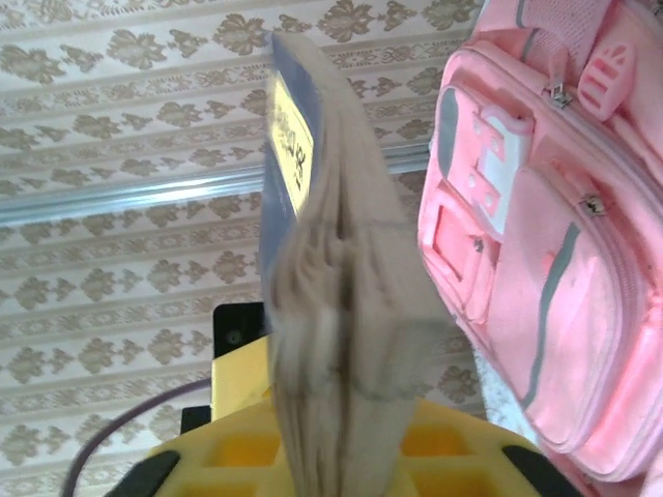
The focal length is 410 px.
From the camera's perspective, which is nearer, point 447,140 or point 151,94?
point 447,140

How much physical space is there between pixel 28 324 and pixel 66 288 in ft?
0.322

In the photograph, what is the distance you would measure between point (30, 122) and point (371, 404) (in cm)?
76.9

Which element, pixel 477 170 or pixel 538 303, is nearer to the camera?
pixel 538 303

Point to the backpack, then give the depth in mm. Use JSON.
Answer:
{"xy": [549, 259], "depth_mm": 270}

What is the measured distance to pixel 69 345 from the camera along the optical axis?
78.4 centimetres

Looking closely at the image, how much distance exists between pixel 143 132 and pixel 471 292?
1.909 ft

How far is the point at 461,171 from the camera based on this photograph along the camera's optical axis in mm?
427

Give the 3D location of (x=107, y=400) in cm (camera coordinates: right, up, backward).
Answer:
(-42.8, -28.7, -75.4)

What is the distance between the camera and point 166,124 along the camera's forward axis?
66.8cm

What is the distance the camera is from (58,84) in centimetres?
55.2

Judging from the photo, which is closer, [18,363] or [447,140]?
[447,140]

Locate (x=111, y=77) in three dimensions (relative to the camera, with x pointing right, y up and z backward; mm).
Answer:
(-308, 236, -552)

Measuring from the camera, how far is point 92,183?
810 millimetres

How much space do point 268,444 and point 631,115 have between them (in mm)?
244

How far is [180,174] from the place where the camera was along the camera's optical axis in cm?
82.1

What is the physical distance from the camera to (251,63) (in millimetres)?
564

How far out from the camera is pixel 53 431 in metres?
0.742
